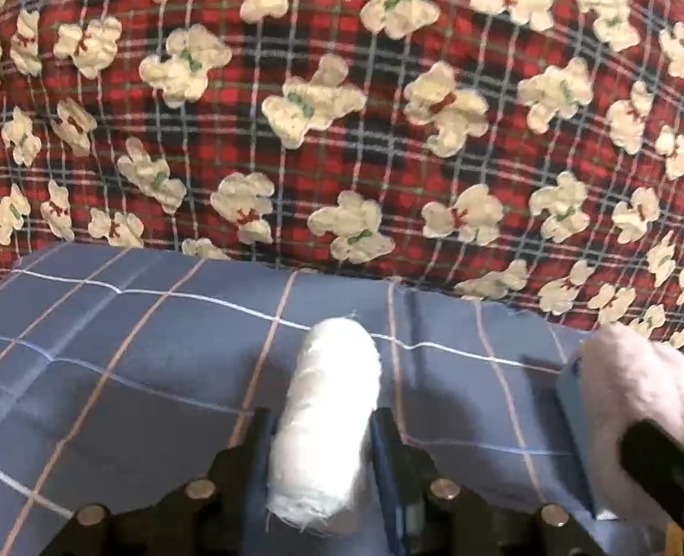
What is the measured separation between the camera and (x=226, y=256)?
0.35m

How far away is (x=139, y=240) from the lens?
35.4cm

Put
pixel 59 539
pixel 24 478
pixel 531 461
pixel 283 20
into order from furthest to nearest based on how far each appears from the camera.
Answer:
pixel 283 20, pixel 531 461, pixel 24 478, pixel 59 539

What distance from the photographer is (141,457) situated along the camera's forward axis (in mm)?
148

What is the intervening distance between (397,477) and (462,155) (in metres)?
0.27

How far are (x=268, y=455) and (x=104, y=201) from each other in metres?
0.35

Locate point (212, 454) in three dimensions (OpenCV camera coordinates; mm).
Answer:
(-65, 87, 162)

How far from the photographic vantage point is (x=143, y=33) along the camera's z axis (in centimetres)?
22.5

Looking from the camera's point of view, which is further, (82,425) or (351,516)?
(82,425)

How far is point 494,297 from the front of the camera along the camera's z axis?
36.9cm

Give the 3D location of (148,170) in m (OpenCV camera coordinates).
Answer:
(-0.175, -0.105, 0.299)

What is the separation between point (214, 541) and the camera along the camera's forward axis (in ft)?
0.19

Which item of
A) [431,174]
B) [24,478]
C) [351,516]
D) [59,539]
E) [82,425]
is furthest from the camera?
[431,174]

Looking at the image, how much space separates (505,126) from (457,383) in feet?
0.69

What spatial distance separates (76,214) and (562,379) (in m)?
0.51

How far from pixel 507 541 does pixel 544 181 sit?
31.5 centimetres

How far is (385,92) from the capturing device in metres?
0.26

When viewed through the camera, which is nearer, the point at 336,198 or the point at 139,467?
the point at 139,467

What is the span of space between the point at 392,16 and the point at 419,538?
0.30 metres

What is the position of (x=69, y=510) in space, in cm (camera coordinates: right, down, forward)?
(-12.4, 10.1, 10.8)

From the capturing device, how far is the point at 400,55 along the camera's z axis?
0.799ft

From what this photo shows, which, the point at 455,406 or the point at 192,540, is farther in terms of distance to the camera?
the point at 455,406

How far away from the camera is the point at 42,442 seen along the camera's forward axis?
0.13 metres
